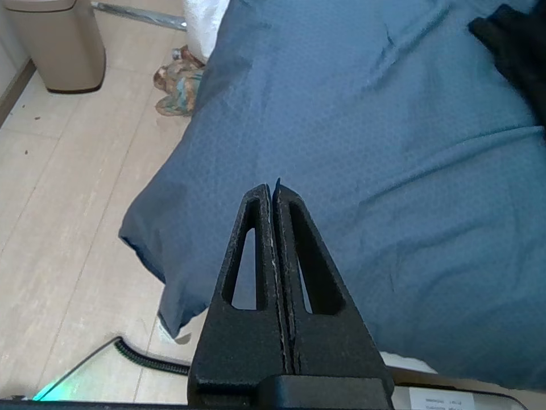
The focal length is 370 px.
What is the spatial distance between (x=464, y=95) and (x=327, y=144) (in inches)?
6.32

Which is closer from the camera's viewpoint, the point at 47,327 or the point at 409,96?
the point at 409,96

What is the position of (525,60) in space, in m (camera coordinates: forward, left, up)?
(0.394, -0.248, 0.143)

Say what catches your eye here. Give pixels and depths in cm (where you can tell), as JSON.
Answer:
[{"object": "cable", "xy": [145, 360]}, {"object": "bed", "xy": [385, 171], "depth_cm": 34.2}]

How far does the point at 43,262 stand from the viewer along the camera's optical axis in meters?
0.66

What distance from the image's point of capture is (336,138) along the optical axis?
34.2 cm

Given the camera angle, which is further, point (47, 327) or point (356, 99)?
point (47, 327)

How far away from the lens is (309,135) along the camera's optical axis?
1.113ft

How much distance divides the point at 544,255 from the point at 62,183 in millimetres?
791

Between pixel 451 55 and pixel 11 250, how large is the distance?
766mm

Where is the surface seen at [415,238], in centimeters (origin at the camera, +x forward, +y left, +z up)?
(33.2, -12.1, -2.9)

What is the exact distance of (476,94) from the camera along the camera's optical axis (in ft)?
1.29

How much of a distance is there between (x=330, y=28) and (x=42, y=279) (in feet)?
2.07

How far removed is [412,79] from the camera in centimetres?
38.8

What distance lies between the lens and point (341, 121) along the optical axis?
13.72 inches

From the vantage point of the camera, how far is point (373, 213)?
33.2 centimetres

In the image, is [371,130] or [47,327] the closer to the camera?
[371,130]

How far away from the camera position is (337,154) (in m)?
0.34
